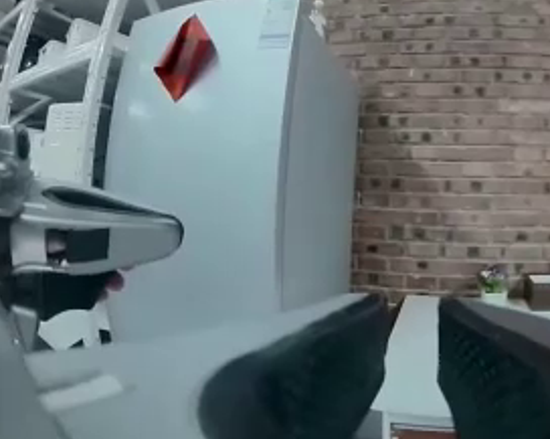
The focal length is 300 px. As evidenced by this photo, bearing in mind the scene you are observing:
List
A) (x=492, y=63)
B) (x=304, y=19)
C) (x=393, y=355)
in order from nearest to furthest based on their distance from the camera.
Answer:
1. (x=304, y=19)
2. (x=393, y=355)
3. (x=492, y=63)

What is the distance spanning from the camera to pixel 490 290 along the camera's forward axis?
0.79m

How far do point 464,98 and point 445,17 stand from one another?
1.151ft

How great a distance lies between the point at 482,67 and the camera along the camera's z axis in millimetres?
828

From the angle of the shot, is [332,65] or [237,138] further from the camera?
[332,65]

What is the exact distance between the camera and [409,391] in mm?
561

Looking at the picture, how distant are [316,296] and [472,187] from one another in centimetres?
64.3

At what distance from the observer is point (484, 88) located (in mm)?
834

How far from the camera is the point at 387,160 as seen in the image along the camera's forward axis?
41.46 inches

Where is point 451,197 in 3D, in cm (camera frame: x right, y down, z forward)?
(60.0, -5.8, 94.7)

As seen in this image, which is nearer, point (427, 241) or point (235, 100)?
point (235, 100)

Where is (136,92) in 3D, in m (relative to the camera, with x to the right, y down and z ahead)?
(-0.355, -0.285, 0.750)

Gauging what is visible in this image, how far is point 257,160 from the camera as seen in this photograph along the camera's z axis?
0.59m

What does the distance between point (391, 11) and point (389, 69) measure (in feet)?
0.86

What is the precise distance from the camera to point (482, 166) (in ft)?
2.88

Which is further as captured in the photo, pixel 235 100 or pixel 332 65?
pixel 332 65

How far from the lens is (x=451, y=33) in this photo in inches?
34.11

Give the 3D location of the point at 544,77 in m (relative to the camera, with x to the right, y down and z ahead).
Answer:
(0.919, -0.483, 0.708)

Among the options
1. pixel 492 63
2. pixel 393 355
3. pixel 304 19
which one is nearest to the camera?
pixel 304 19

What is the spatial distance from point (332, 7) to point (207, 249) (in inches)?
42.87

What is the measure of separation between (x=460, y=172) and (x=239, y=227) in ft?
2.53

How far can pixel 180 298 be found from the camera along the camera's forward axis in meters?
0.71

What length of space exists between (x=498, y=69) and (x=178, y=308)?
3.978 feet
